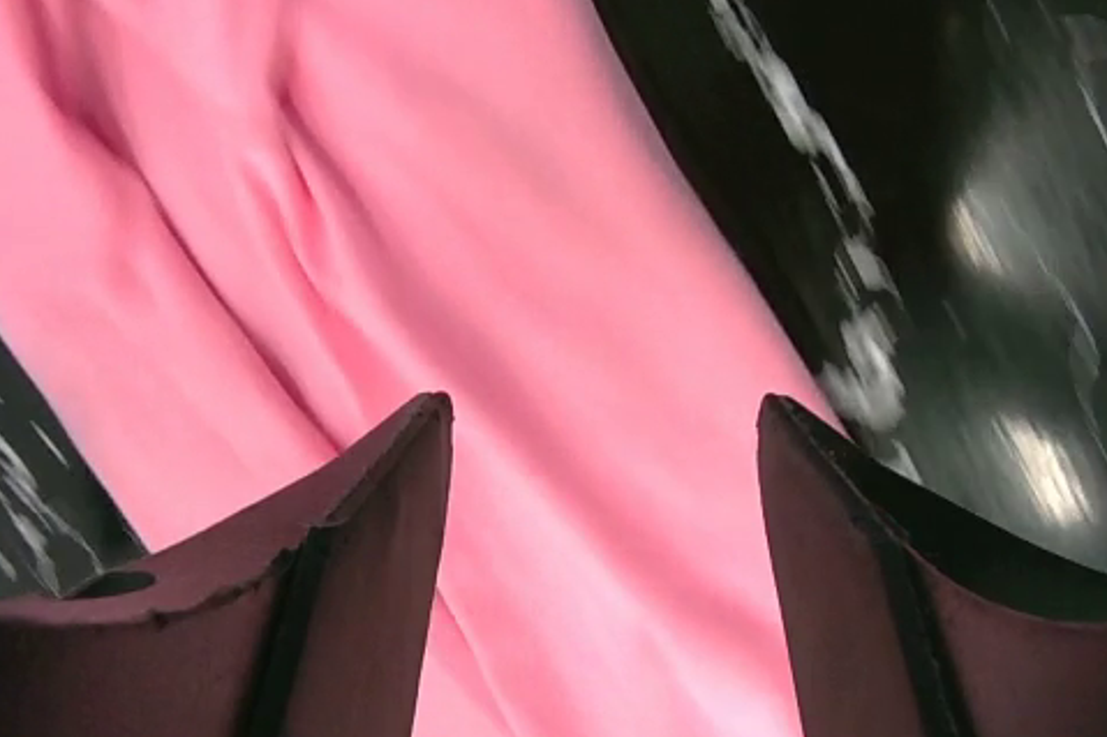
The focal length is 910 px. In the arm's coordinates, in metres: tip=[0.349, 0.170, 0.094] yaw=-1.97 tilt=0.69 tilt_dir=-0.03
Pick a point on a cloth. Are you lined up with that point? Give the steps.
Cloth: pixel (262, 118)
Going straight down, the gripper lands at: (688, 318)
Gap right in the picture ≈ -0.108 m
Gap up in the picture ≈ 0.046 m
Picture right, in the arm's axes = (cos(yaw), sin(yaw)) = (cos(-1.97), sin(-1.97)) = (-0.389, -0.921)
Picture up, in the arm's axes = (-sin(yaw), cos(yaw)) = (0.921, -0.389)
Move = gap right × picture right + gap up × picture up = -0.108 × (-0.389, -0.921) + 0.046 × (0.921, -0.389) = (0.084, 0.082) m
New position = tip + move = (0.349, 0.170) + (0.084, 0.082) = (0.433, 0.252) m
Distance to move = √(0.084² + 0.082²) = 0.117 m
Lined up (within 0.02 m)? 0.117 ≥ 0.02, so no
